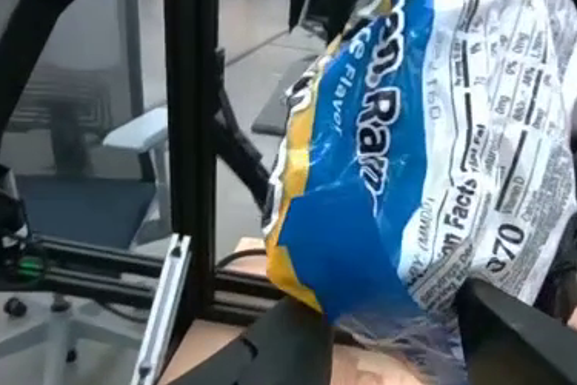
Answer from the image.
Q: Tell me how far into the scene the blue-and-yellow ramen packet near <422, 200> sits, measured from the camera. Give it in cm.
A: It's 9.5cm away.
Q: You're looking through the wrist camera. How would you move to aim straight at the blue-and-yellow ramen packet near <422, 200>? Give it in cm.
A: You'd go 0.2cm right and 2.4cm up.
